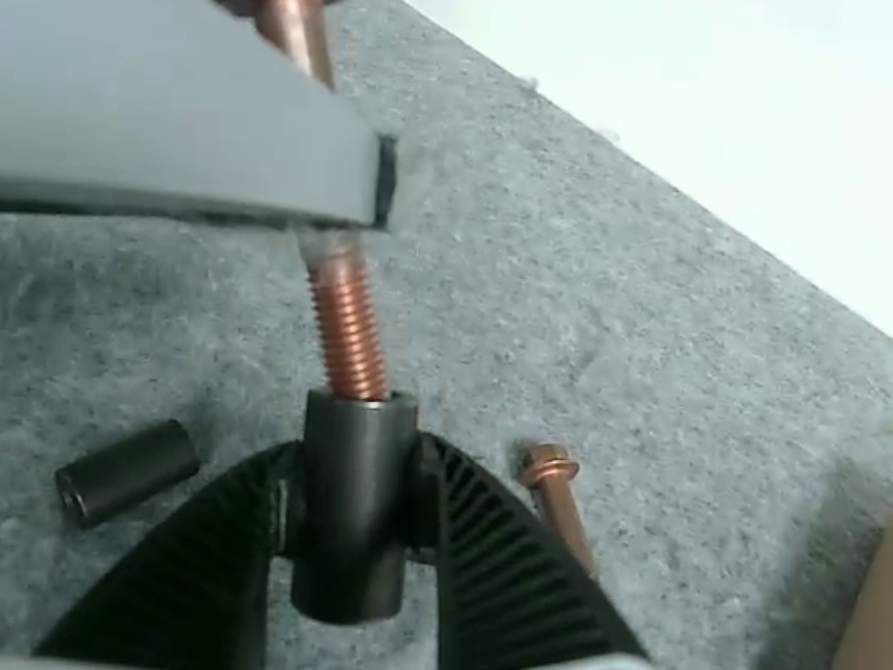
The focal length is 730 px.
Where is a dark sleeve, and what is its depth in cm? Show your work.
Location: (125, 472)
Opposite edges: (112, 444), (142, 501)
Size in pixels = sqrt((142 - 112)**2 + (501 - 444)**2) = 64 px
Actual size ~ 1.7 cm
Distance = focal length * actual size / size in pixels = 730 * 1.7 / 64 = 19.4 cm
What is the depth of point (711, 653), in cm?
22.8
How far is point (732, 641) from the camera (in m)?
0.23
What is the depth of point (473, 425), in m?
0.26
